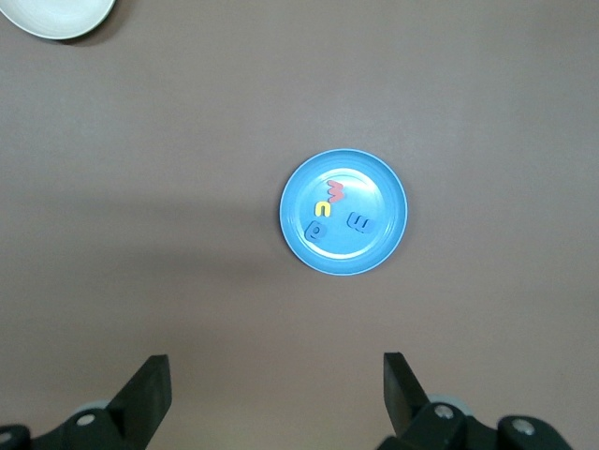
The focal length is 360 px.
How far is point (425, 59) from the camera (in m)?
0.547
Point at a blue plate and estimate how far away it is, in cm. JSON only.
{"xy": [343, 203], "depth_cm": 57.7}
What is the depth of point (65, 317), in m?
0.613
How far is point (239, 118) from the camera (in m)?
0.564
